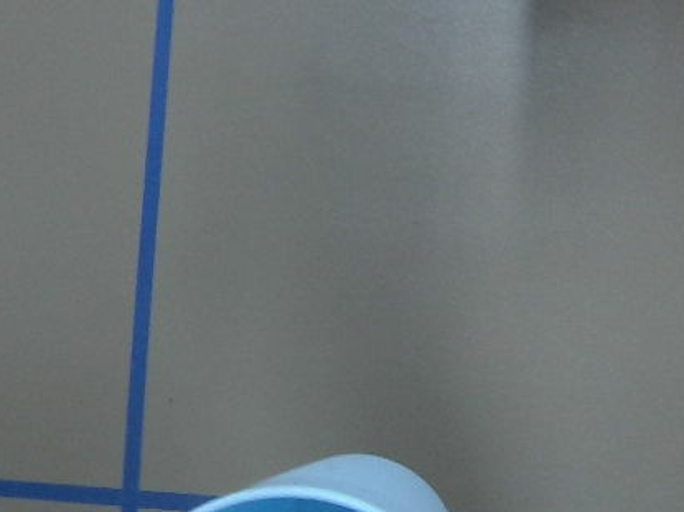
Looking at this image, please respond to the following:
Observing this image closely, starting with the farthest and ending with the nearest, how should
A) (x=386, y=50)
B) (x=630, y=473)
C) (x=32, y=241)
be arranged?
(x=32, y=241) → (x=386, y=50) → (x=630, y=473)

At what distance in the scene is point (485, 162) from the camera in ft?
1.379

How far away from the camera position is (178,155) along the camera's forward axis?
1.485 feet

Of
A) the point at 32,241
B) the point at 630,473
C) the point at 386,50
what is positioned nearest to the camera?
the point at 630,473

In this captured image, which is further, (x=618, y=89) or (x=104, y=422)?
(x=104, y=422)

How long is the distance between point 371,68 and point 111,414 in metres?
0.249

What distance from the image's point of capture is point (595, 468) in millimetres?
401

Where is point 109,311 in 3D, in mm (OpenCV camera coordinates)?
(-134, 32, 455)

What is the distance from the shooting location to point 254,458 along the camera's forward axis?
43.5 centimetres

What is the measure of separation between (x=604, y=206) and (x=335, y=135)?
0.156m

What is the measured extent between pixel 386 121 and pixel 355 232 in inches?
2.61

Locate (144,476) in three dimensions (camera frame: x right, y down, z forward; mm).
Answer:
(-112, 126, 447)

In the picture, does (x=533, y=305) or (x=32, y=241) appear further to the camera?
(x=32, y=241)

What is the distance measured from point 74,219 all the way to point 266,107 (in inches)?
5.14

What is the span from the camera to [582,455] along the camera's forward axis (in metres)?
0.402

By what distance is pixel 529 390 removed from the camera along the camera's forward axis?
0.409 metres

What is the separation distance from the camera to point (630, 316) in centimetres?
40.1

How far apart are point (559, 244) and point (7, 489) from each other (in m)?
0.347

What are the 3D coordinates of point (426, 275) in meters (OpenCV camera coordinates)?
(0.047, 0.011, 0.423)

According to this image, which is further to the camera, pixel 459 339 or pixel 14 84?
pixel 14 84

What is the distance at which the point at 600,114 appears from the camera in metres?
0.410

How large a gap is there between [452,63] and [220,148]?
143 millimetres

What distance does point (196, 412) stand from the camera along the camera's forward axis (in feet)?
1.454
